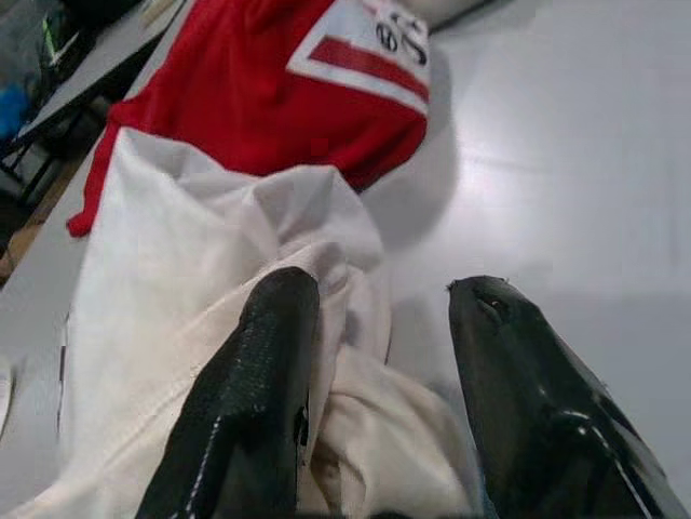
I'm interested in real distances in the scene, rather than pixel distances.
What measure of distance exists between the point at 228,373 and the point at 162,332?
2.79 inches

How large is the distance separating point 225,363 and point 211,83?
0.192 m

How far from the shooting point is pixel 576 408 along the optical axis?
61mm

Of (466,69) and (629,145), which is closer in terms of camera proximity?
(629,145)

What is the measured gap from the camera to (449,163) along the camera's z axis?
0.198 meters

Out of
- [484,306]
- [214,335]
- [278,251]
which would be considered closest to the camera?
[484,306]

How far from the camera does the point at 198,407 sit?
0.061 meters

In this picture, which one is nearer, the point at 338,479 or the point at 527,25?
the point at 338,479

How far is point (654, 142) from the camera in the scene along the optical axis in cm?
14.8

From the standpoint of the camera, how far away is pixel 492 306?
80mm

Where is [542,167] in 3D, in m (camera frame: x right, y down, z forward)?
(0.075, -0.036, 0.168)

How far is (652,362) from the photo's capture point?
0.117m

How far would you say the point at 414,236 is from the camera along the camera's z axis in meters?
0.188

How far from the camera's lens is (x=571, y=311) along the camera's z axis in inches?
5.34

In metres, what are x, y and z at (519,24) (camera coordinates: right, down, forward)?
(0.085, -0.118, 0.217)

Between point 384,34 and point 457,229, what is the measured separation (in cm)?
10.0

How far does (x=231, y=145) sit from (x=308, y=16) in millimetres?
70

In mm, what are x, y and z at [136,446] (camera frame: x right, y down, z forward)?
(-47, 41, 96)

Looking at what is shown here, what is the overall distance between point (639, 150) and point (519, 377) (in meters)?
0.124

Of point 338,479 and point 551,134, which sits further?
point 551,134

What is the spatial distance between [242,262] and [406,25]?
0.561ft

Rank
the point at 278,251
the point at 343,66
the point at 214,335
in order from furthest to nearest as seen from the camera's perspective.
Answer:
the point at 343,66, the point at 278,251, the point at 214,335

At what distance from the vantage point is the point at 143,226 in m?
0.154
